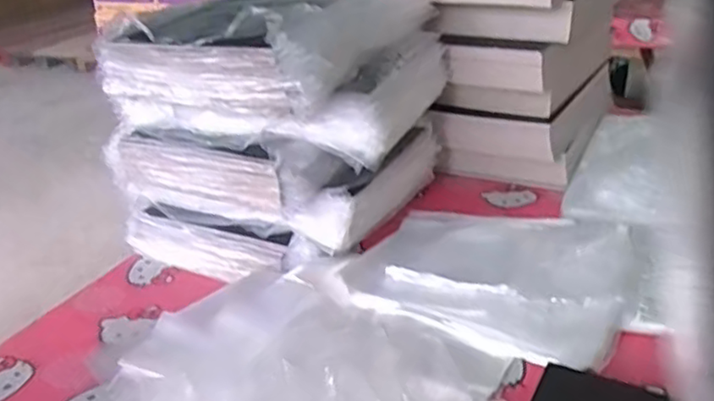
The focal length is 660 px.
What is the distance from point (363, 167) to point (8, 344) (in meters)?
0.487

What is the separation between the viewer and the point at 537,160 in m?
1.074

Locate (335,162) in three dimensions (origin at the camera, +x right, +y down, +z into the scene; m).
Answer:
(-0.028, -0.049, 0.849)

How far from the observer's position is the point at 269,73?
733 mm

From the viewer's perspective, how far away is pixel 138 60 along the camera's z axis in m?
0.820

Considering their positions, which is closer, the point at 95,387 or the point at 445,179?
the point at 95,387

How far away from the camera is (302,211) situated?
81.7 cm

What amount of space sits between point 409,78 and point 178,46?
11.88 inches

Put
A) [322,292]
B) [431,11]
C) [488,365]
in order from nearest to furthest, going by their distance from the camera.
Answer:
[488,365] → [322,292] → [431,11]

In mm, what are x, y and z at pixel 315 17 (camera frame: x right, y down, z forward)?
(-49, -214, 770)

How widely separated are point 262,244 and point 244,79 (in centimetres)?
22.8

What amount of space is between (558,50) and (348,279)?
502 mm

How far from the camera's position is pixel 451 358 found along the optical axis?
0.685 metres

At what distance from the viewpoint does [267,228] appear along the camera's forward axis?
2.884ft

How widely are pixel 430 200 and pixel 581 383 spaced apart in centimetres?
43.5

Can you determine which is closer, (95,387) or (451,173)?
(95,387)

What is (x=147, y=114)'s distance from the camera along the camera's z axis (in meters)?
0.930

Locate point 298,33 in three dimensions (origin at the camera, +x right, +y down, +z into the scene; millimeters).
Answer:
(-65, -184, 723)

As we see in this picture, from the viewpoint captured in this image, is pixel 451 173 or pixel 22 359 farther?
pixel 451 173

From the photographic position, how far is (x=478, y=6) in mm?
1034

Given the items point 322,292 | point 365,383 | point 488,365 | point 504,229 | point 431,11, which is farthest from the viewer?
point 431,11

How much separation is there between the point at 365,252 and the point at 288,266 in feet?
0.428

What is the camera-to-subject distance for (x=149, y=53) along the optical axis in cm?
80.0
